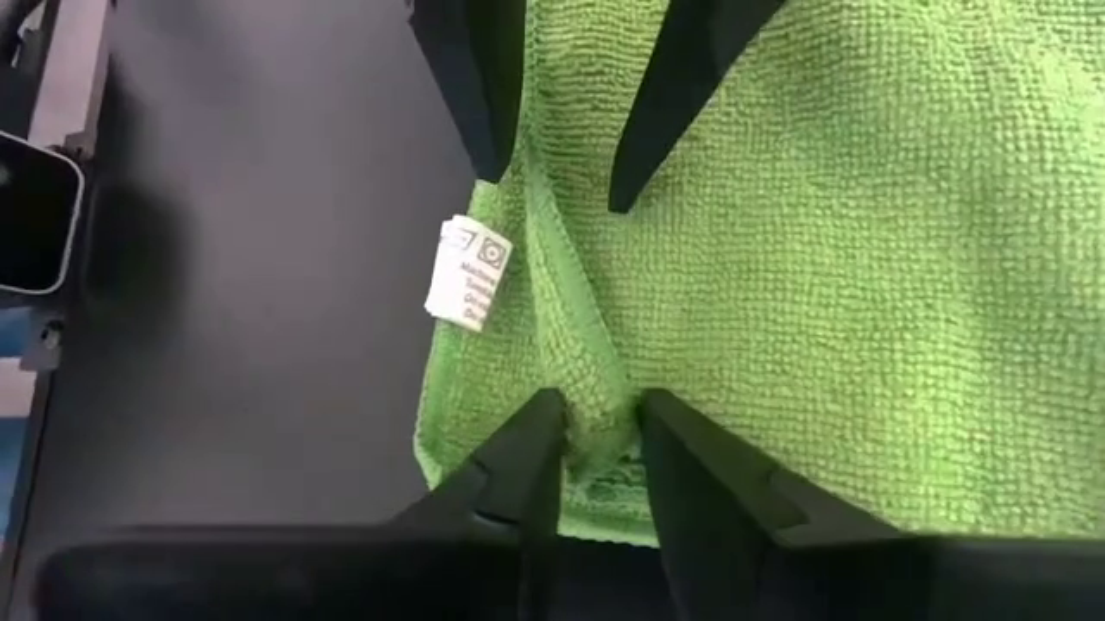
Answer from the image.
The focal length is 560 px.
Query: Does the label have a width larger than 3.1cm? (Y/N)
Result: N
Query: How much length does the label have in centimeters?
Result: 2.2cm
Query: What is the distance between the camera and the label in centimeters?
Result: 11.8cm
